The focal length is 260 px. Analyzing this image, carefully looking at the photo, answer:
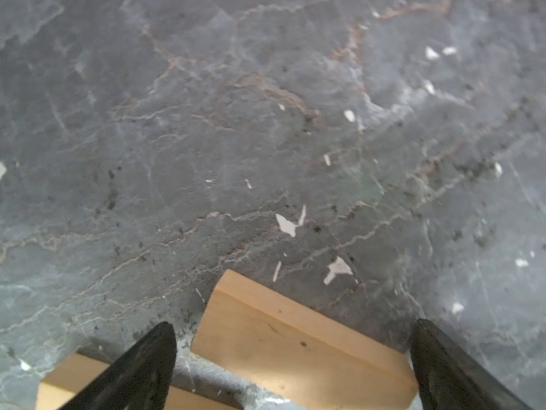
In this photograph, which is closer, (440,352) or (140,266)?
(440,352)

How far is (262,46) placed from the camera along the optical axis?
0.086 meters

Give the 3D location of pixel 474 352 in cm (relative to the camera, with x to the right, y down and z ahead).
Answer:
(7.6, 5.2, 9.4)

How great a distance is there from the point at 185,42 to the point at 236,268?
0.077 m

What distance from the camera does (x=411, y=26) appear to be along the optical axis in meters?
0.078

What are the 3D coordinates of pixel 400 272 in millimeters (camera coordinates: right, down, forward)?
(47, 23, 93)

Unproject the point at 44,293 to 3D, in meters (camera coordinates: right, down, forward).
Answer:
(-0.091, 0.033, 0.113)

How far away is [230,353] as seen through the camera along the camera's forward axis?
0.090 metres

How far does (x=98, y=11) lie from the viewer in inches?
3.60

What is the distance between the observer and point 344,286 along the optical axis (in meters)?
0.096

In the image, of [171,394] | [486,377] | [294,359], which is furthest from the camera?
[171,394]

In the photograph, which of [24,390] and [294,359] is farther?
[24,390]

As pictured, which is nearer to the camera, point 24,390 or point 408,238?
point 408,238

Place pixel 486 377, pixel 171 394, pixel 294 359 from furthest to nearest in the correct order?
pixel 171 394 → pixel 294 359 → pixel 486 377

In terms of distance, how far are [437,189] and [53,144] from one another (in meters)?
0.141

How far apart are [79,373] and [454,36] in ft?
0.575

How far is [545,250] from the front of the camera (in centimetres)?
8.4

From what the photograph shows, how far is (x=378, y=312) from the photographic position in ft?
0.316

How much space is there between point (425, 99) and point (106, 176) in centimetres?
11.7

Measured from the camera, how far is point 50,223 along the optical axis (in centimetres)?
10.8

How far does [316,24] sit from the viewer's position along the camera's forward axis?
0.082m

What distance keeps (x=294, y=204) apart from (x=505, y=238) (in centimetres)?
7.5

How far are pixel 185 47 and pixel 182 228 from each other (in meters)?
0.060
